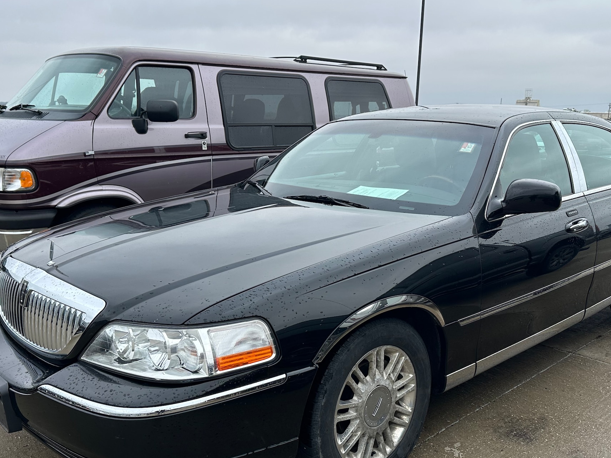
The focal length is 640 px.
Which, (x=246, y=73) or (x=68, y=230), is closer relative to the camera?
(x=68, y=230)

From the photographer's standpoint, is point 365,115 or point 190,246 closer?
point 190,246

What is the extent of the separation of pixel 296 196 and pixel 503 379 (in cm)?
163

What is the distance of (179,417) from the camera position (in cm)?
203

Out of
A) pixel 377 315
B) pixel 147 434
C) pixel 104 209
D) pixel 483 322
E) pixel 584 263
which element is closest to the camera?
pixel 147 434

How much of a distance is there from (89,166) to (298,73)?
2.58 meters

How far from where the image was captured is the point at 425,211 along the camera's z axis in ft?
9.91

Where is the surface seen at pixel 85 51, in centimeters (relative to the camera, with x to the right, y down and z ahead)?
(-200, -161, 589)

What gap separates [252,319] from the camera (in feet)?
7.08

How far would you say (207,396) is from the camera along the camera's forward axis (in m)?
2.06

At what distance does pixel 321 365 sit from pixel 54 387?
0.92 m

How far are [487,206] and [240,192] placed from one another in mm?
1433

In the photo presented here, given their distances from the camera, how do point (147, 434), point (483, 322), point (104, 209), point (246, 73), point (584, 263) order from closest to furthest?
1. point (147, 434)
2. point (483, 322)
3. point (584, 263)
4. point (104, 209)
5. point (246, 73)

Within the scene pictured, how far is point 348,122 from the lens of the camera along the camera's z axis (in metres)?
4.08

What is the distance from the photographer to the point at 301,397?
225cm

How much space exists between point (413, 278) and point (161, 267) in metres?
0.99

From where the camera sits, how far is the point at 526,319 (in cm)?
326

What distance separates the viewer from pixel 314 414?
2326 mm

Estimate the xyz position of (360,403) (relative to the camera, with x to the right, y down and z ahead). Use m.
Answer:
(0.21, 0.68, 2.48)

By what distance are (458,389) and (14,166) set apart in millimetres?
3610

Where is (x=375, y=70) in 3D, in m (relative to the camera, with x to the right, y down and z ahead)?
(0.84, -1.90, 7.74)

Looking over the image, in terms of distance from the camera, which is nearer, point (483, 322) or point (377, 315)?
point (377, 315)

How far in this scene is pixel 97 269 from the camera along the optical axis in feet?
7.97
